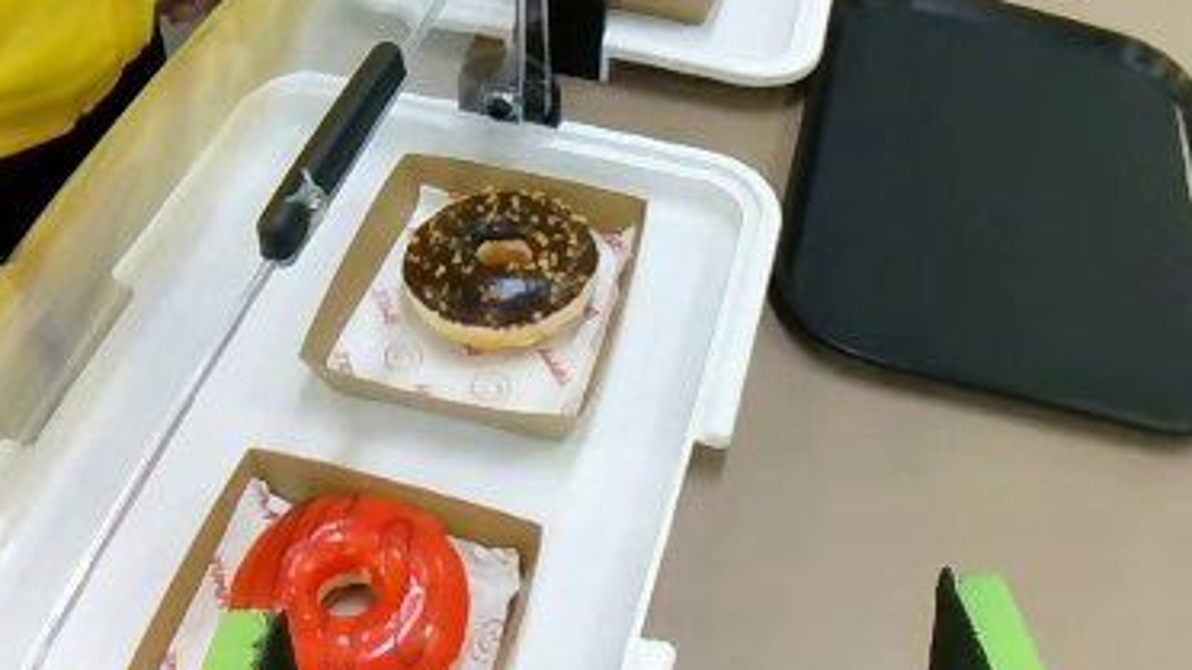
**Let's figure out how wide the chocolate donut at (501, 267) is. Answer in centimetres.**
Approximately 9.3 centimetres.

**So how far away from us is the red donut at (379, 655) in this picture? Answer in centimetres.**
Depth: 40.8 centimetres.

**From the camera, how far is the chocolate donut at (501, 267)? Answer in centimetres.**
54.6 centimetres or so.

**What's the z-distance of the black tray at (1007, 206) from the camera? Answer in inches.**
24.6 inches, roughly.

